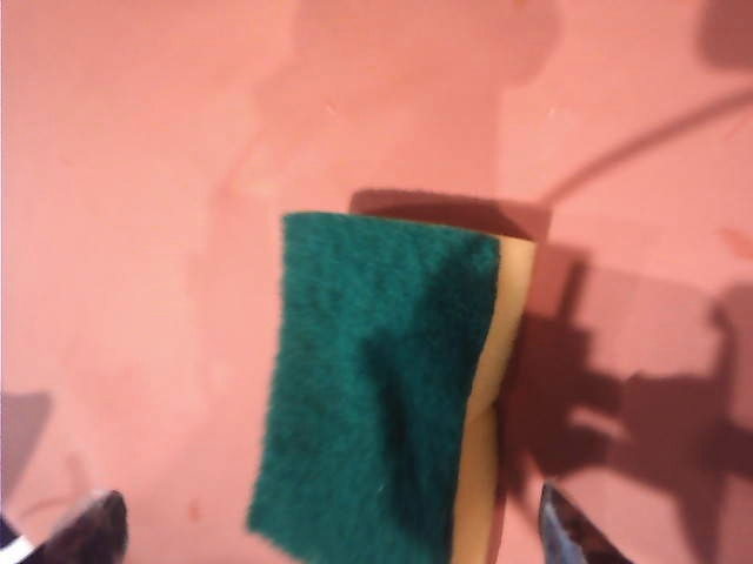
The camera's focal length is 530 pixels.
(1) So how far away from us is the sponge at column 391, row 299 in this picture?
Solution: ~0.146 m
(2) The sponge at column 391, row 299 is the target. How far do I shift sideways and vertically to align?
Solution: 0.010 m to the right; 0.001 m up
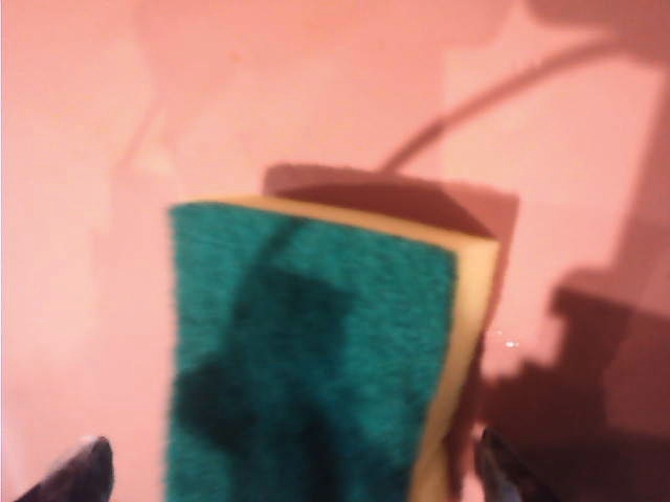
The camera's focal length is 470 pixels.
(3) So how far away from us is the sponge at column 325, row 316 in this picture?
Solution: ~0.098 m
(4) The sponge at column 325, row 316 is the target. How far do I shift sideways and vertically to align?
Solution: 0.005 m to the right; 0.019 m up
